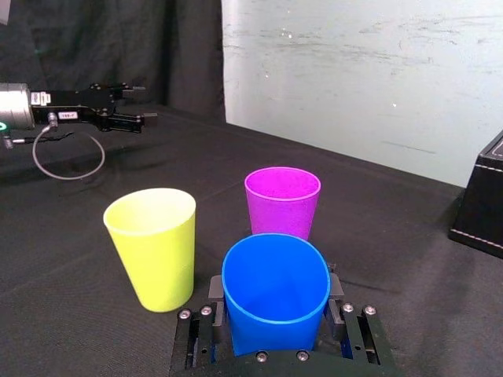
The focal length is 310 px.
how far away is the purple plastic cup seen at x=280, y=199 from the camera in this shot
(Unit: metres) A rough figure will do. 0.24 metres.
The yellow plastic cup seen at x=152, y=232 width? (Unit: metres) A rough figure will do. 0.05 metres.
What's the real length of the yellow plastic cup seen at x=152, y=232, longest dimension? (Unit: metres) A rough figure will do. 0.09 metres.
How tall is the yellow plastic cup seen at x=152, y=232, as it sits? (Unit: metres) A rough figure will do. 0.08 metres.
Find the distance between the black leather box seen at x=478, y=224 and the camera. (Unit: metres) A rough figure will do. 0.30 metres.
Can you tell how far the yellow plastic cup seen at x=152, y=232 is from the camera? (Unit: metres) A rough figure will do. 0.19 metres.
